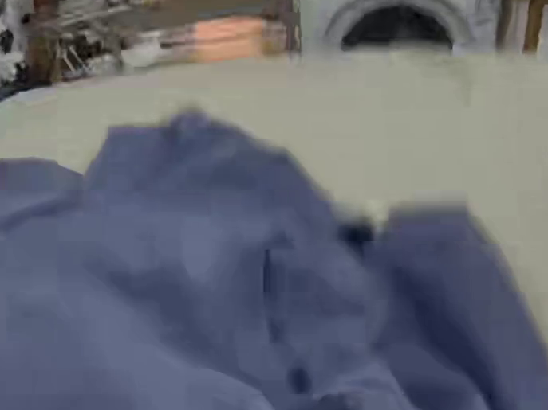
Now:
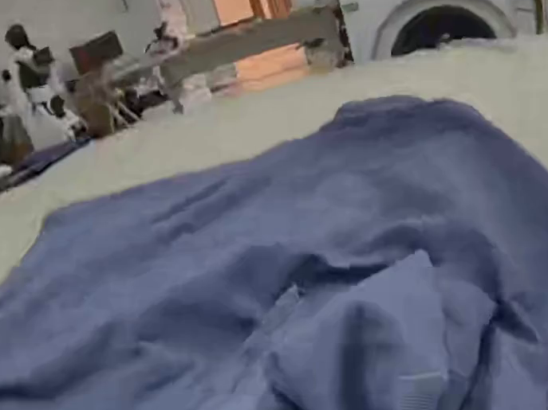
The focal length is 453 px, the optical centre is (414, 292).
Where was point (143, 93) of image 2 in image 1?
[94, 41]
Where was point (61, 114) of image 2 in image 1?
[8, 50]
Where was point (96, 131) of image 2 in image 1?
[39, 74]
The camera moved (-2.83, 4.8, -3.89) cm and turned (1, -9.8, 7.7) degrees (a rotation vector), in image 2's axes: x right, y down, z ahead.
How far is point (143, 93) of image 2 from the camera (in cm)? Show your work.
Match in image 1: (94, 41)
Lens distortion: too large to triangulate
Estimated depth ≈ 328.2 cm
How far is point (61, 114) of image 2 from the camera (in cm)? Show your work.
Match in image 1: (8, 50)
Lens distortion: too large to triangulate
Estimated depth ≈ 288.1 cm
